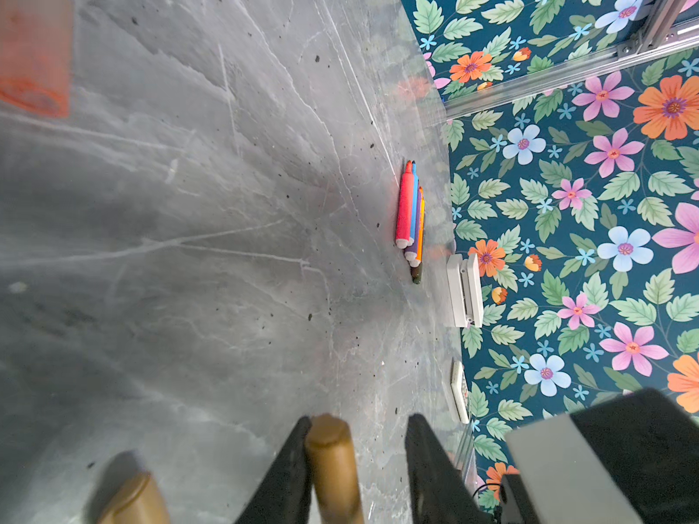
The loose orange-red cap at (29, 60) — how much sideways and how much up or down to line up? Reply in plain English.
8.7 cm left and 9.9 cm up to line up with the loose orange-red cap at (29, 60).

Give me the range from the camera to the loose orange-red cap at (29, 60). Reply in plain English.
About 7.7 cm from the camera.

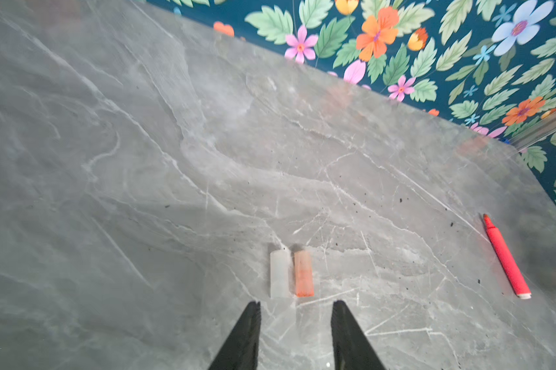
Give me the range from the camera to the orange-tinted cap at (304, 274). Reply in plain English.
About 19.4 cm from the camera.

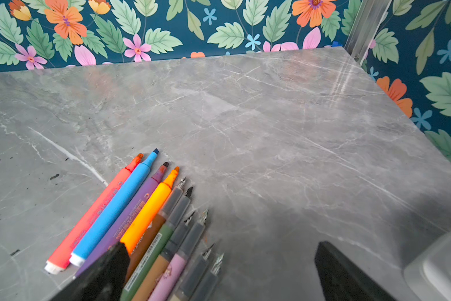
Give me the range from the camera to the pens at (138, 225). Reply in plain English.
About 17.5 cm from the camera.

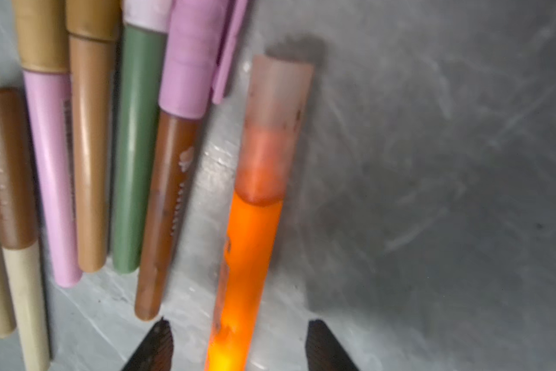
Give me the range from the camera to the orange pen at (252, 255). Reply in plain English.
About 8.6 cm from the camera.

